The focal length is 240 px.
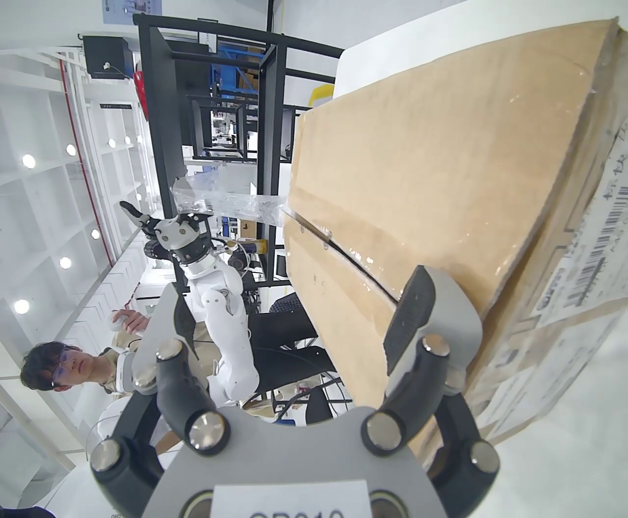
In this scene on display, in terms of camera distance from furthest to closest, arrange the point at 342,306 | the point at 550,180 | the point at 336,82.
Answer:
the point at 336,82 → the point at 342,306 → the point at 550,180

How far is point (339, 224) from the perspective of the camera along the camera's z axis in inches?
7.65

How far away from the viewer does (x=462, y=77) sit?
0.287 ft

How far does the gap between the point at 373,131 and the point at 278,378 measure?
1.02m

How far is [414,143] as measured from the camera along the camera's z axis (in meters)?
0.12

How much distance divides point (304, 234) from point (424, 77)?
0.632ft

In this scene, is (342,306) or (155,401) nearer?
(155,401)

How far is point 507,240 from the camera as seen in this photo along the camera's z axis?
0.08 m

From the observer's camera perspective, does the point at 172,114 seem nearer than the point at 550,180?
No

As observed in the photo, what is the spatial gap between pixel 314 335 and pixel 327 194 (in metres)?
0.96

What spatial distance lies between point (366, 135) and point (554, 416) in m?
0.29

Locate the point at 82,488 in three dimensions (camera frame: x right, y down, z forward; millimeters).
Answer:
(-368, 370, 350)

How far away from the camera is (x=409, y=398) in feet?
0.20

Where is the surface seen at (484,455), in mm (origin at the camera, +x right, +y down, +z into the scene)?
(50, 54, 62)

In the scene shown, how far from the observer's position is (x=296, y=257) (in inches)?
12.74

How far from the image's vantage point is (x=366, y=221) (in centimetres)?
15.8

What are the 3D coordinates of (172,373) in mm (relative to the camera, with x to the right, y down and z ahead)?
(-40, 33, 70)

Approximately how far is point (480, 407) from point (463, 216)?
0.10 m

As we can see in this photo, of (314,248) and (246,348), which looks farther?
(246,348)

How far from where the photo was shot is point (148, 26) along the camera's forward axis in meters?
0.51

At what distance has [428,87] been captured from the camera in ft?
0.34

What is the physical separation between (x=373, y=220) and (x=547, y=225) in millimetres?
87

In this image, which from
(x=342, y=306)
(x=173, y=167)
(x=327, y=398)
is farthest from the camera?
(x=327, y=398)
